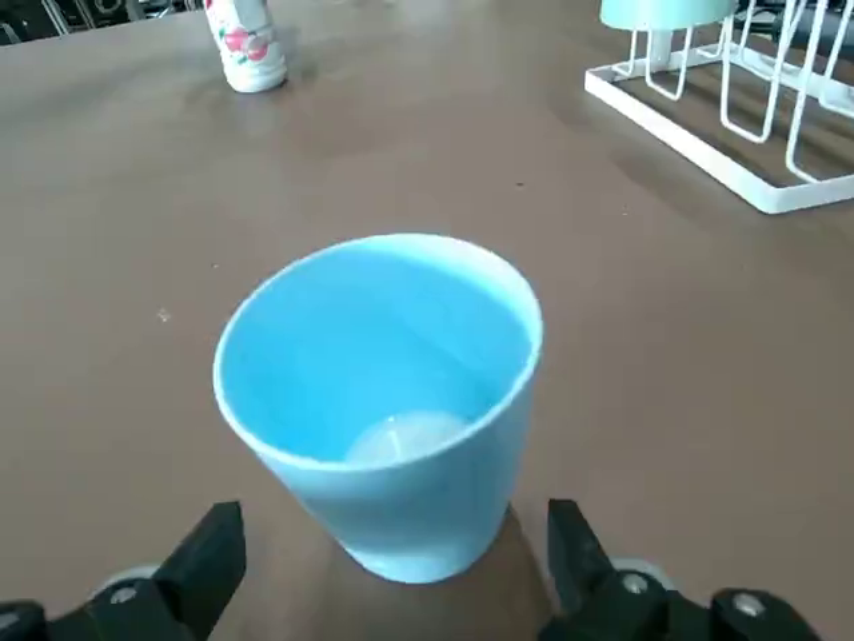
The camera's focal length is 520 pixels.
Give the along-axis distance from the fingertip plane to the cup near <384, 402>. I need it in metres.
~0.028 metres
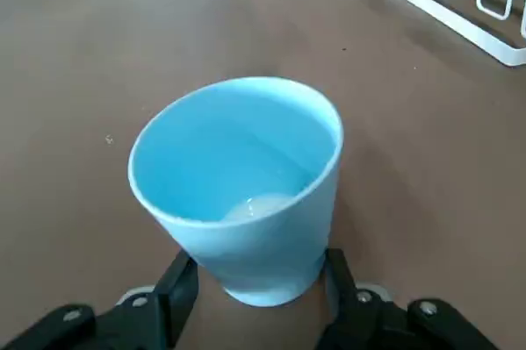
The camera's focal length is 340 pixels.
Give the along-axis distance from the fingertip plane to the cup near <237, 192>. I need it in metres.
~0.019 metres
